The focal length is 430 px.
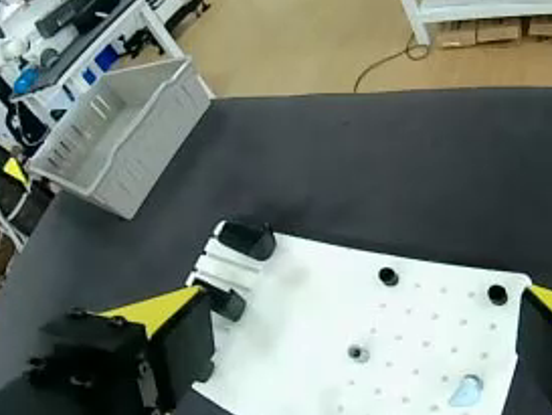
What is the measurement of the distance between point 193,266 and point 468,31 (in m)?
1.585

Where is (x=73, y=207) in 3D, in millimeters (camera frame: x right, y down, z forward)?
(-354, 11, 687)

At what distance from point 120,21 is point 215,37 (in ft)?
4.212

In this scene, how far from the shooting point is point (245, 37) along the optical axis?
8.762 ft

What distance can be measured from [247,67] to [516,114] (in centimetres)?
220.8

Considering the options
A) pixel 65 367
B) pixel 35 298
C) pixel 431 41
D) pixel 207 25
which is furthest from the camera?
pixel 207 25

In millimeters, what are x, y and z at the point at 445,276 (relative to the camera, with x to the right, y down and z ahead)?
(113, 49, 274)

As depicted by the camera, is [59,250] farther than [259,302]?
Yes

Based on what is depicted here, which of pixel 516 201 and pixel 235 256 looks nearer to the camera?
pixel 516 201

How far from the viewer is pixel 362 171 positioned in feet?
1.252

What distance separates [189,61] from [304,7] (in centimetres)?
221.0

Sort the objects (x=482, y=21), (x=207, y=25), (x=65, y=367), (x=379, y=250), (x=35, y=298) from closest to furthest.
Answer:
(x=65, y=367) → (x=379, y=250) → (x=35, y=298) → (x=482, y=21) → (x=207, y=25)

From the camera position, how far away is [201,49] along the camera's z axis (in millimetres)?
2951

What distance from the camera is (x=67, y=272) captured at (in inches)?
22.83

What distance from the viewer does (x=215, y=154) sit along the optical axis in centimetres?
53.3

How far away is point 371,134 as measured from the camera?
40.3 cm

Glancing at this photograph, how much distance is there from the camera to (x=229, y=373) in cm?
32.8

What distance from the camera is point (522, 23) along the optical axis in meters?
1.397

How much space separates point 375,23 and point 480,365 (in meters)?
2.049

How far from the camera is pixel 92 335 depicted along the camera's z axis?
8.2 centimetres

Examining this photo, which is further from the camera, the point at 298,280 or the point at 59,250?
the point at 59,250

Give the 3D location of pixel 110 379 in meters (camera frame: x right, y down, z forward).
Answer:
(-0.034, 0.034, 0.076)

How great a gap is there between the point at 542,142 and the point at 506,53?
137.5 cm
